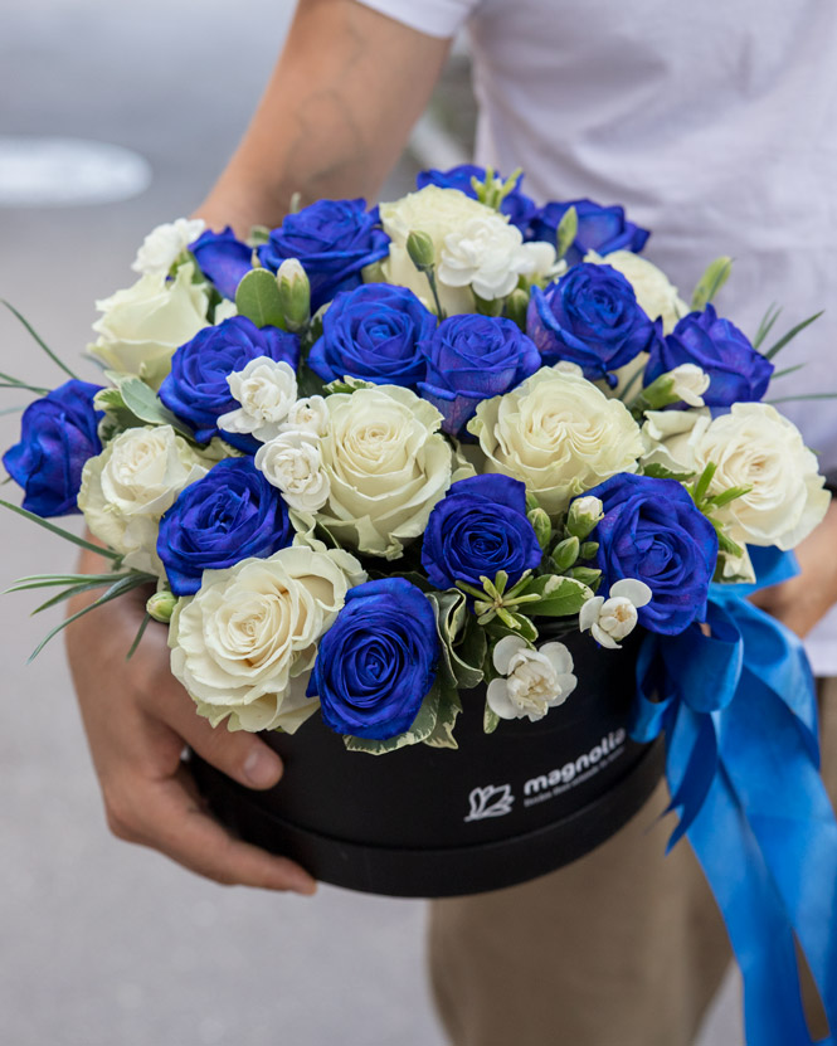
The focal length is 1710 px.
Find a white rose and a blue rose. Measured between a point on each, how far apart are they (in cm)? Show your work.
White rose: pixel (257, 636), depth: about 68.8 cm
Blue rose: pixel (376, 660), depth: about 68.6 cm
Gap in the image plane: about 4.9 cm
Depth gap = 68.8 - 68.6 = 0.2 cm
Straight-line distance = sqrt(gap in the image plane^2 + depth gap^2) = sqrt(4.9^2 + 0.2^2) = 4.9 cm
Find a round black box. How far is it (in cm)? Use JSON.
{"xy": [457, 794], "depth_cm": 78.1}
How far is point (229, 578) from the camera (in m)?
0.703
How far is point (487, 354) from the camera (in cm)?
72.2
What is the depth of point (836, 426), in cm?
96.4
